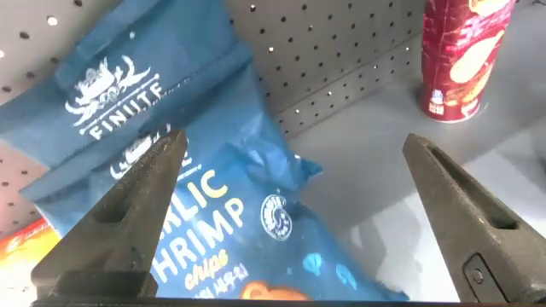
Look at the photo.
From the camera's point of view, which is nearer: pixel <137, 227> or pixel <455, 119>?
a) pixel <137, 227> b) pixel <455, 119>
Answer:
a
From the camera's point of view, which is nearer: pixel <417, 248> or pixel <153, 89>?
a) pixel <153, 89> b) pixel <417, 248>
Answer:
a
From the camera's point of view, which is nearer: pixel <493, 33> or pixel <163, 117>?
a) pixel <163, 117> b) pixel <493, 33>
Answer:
a
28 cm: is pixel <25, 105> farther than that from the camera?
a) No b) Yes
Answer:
a
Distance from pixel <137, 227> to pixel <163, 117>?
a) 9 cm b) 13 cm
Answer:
b
